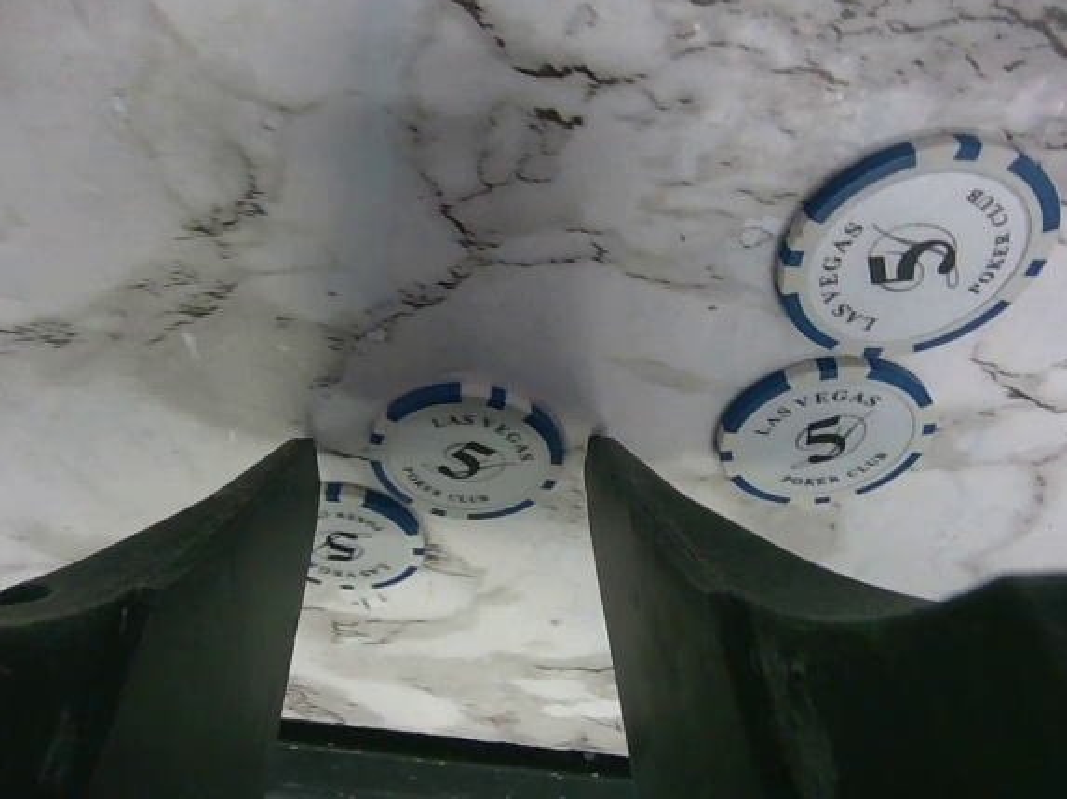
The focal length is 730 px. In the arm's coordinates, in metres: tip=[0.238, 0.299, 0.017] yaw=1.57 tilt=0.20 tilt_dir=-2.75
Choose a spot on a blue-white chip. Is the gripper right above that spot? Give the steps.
Blue-white chip: pixel (913, 248)
Where the gripper would land: (452, 443)
Error right in the image ≈ 0.075 m
Error up in the image ≈ 0.050 m
Image right, in the arm's axes = (cos(yaw), sin(yaw)) = (cos(1.57), sin(1.57)) = (0.001, 1.000)
Image up, in the arm's axes = (-sin(yaw), cos(yaw)) = (-1.000, 0.001)
Move = error right × image right + error up × image up = 0.075 × (0.001, 1.000) + 0.050 × (-1.000, 0.001) = (-0.050, 0.075) m
Goal = tip + move = (0.238, 0.299) + (-0.050, 0.075) = (0.188, 0.374) m
Distance to move = √((-0.050)² + 0.075²) = 0.090 m
Lined up (within 0.02 m)? 0.090 ≥ 0.02, so no
